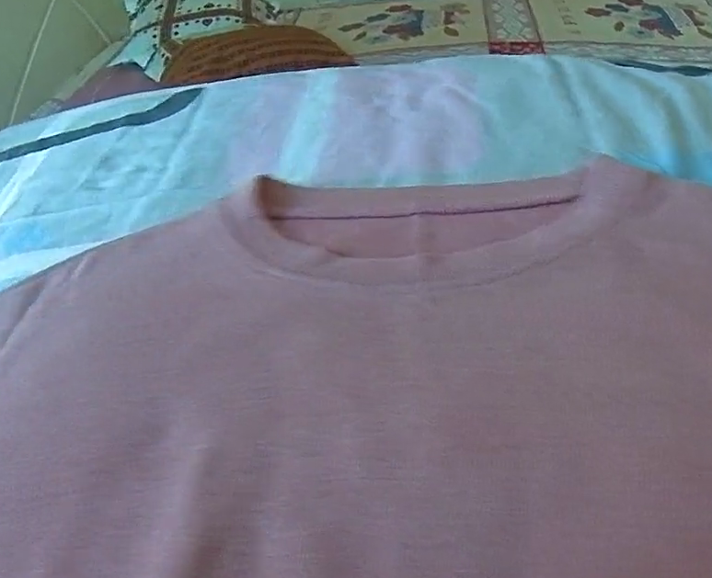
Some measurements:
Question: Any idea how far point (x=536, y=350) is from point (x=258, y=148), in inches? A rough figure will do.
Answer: ~10 inches

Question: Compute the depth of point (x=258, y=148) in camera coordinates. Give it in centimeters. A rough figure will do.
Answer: ~43 centimeters

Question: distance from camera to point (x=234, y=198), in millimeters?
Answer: ~361 millimeters

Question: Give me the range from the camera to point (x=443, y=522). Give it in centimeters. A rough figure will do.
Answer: ~20 centimeters

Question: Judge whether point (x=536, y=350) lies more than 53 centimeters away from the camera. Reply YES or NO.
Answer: NO

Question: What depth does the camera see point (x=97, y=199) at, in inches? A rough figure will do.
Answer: ~17 inches

